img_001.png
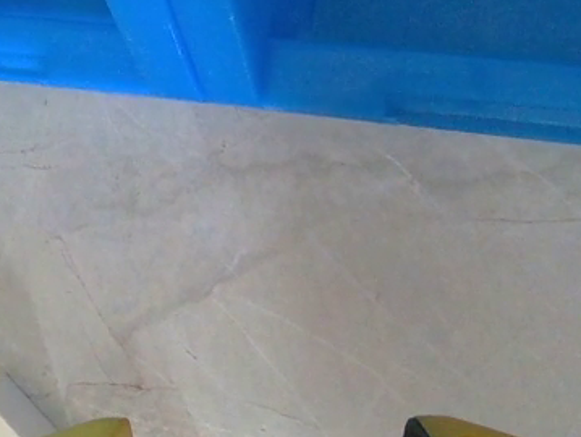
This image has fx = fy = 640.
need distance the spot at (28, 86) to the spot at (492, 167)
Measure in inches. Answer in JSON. {"value_in": 6}
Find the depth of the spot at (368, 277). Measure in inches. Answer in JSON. {"value_in": 8}
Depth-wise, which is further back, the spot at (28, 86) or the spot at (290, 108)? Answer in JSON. {"value": "spot at (28, 86)"}
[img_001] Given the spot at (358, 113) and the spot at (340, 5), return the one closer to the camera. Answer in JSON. {"value": "spot at (358, 113)"}
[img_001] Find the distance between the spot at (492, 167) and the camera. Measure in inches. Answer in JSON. {"value_in": 7}
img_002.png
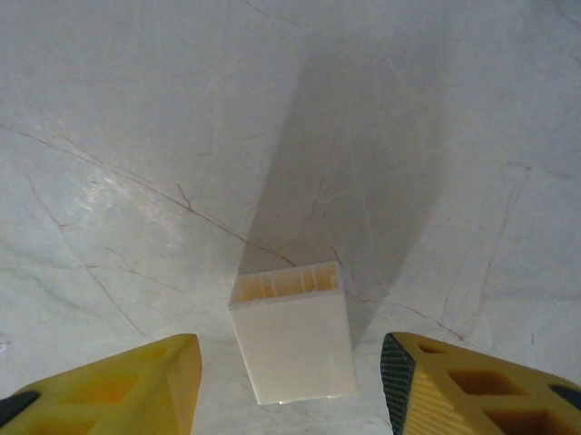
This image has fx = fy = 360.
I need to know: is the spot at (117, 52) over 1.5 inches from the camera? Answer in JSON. {"value": true}
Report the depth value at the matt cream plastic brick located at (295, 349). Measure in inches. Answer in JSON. {"value_in": 4}
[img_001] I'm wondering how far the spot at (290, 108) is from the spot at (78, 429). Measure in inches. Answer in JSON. {"value_in": 3}
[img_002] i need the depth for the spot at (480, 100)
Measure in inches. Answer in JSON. {"value_in": 3}
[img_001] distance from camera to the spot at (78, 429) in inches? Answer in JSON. {"value_in": 3}
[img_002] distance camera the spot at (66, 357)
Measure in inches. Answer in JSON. {"value_in": 5}
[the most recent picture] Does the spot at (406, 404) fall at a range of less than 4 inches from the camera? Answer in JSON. {"value": true}
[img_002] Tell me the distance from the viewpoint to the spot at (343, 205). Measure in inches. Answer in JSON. {"value_in": 4}
